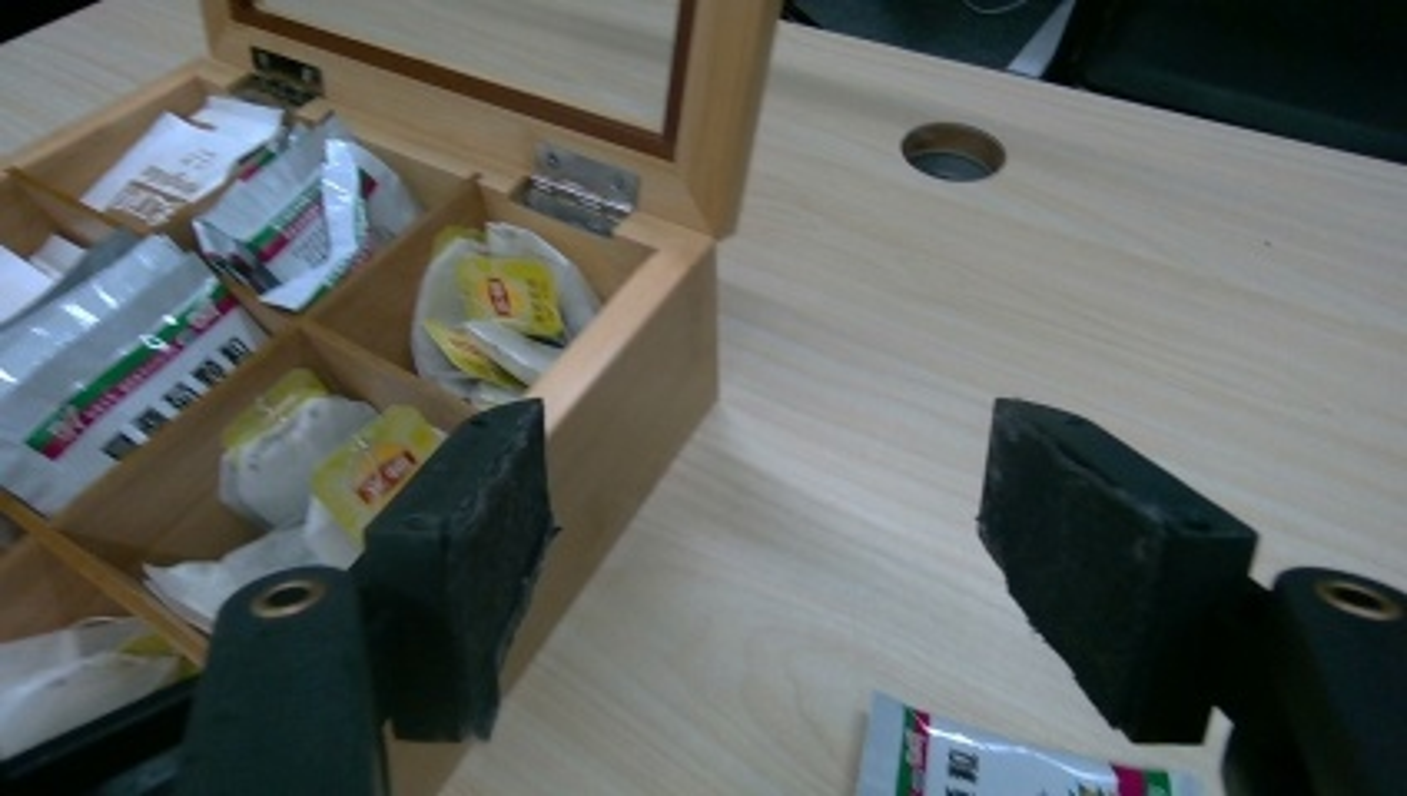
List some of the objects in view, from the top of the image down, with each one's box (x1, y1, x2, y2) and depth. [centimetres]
wooden tea box: [0, 0, 780, 683]; 20.7 cm
white paper packet: [192, 96, 285, 153]; 25.7 cm
white paper packet: [30, 235, 86, 279]; 24.3 cm
tea bag: [458, 255, 564, 342]; 22.3 cm
tea bag: [425, 318, 524, 395]; 20.9 cm
tea bag: [219, 368, 375, 531]; 18.5 cm
tea bag: [312, 405, 445, 547]; 15.9 cm
tea bag: [143, 527, 325, 633]; 15.5 cm
tea bag: [0, 620, 183, 760]; 14.2 cm

